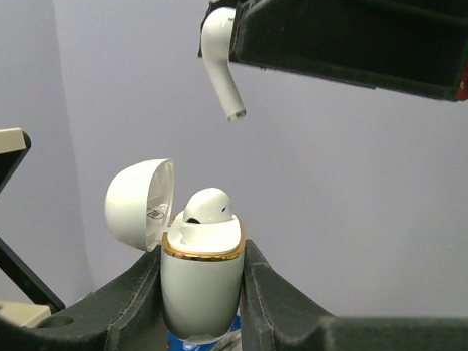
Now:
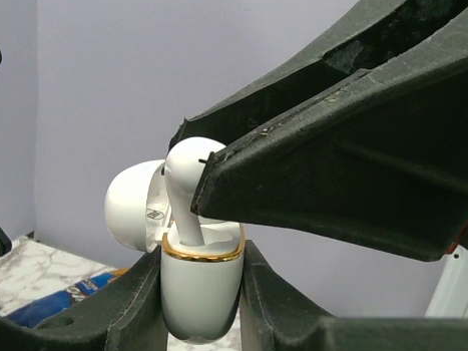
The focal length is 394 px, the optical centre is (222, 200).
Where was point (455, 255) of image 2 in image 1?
out of view
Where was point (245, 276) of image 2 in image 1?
on the gripper
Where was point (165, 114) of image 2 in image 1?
[189, 160]
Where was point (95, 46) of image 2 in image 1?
[115, 112]
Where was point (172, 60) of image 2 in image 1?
[186, 109]
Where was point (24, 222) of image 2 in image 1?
[78, 287]
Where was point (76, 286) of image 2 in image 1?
hidden
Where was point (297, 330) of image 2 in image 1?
on the gripper
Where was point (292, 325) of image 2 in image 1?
on the gripper
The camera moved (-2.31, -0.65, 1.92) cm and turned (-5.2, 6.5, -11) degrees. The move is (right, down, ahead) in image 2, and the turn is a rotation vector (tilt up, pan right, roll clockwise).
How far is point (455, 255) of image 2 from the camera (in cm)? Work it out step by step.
In image 1: out of view, so can't triangulate
Depth ~ 44.7 cm
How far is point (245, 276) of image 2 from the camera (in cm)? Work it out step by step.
In image 1: it moves with the camera, so can't triangulate
Depth ~ 11.2 cm
